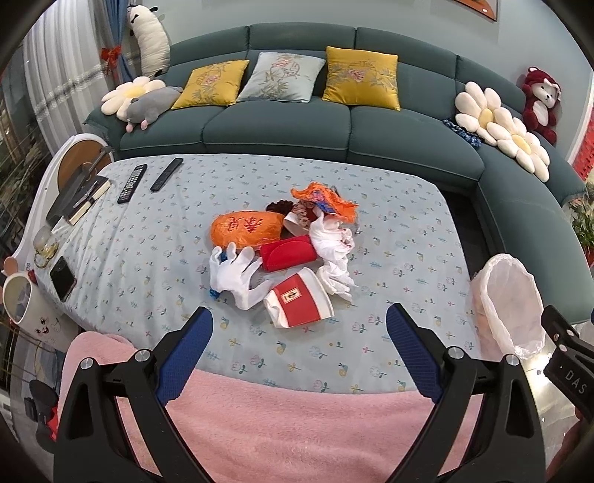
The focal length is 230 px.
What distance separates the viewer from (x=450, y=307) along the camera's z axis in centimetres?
34.2

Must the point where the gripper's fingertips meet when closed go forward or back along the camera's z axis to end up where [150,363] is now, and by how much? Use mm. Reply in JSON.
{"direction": "back", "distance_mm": 67}

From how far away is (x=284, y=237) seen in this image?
0.441 meters

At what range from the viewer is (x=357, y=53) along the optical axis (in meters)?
0.962

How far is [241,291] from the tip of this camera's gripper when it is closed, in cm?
22.4

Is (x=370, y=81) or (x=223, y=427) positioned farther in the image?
(x=370, y=81)

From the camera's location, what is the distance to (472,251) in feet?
3.125

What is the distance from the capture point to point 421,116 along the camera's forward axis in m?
1.025

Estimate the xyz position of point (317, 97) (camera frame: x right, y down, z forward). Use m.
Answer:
(0.113, -0.835, 1.133)

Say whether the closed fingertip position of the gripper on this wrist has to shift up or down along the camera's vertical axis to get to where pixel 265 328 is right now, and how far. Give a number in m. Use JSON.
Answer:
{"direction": "down", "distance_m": 0.100}

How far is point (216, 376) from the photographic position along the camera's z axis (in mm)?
272

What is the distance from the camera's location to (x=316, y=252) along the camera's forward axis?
0.403 metres

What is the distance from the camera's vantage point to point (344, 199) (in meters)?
0.520

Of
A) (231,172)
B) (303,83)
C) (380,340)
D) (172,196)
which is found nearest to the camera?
(380,340)

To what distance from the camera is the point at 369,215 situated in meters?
0.486

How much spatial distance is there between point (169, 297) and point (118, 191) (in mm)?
487

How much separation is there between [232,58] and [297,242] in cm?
153.5

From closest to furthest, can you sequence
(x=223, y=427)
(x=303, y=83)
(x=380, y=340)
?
(x=223, y=427) < (x=380, y=340) < (x=303, y=83)

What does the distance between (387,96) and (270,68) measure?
0.675 m

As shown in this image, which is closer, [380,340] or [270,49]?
[380,340]

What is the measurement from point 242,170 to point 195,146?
2.065 feet

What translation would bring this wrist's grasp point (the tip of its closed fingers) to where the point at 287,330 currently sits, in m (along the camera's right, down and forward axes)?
(-0.015, 0.102, 0.204)

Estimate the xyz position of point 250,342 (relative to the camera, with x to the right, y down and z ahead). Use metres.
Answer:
(-0.073, 0.153, 0.321)

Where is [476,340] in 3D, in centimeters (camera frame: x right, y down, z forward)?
(33.0, 18.2, 29.4)

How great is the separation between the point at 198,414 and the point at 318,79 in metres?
1.515

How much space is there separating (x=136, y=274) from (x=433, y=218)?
0.682 meters

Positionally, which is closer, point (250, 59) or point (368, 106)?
point (368, 106)
